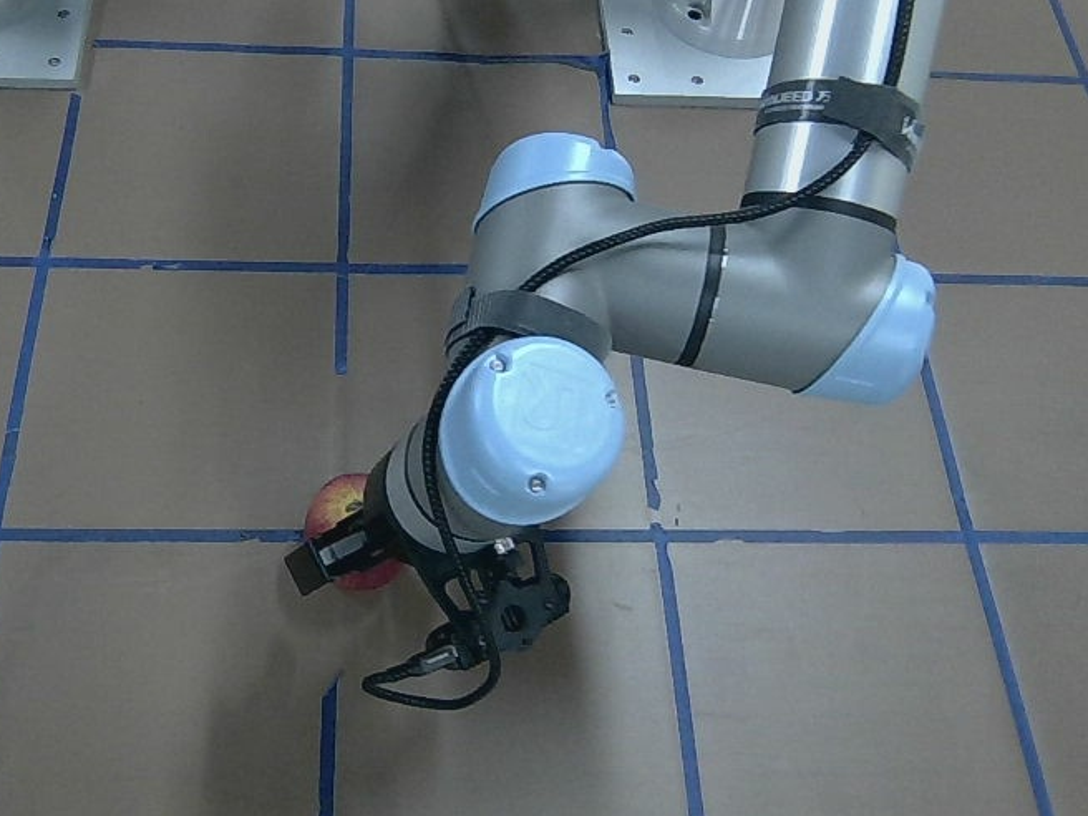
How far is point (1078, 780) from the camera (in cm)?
79.6
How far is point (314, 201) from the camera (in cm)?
100.1
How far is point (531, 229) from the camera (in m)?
0.550
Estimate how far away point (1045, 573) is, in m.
0.865
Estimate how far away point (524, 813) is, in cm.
76.4
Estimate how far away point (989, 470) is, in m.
0.905
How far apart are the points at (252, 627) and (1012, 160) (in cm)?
79.9
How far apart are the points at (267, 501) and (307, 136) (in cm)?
35.3
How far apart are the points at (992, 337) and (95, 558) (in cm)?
74.5
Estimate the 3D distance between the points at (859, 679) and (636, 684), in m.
0.162
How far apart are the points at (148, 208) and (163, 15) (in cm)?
23.0
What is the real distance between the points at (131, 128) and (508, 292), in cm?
61.2
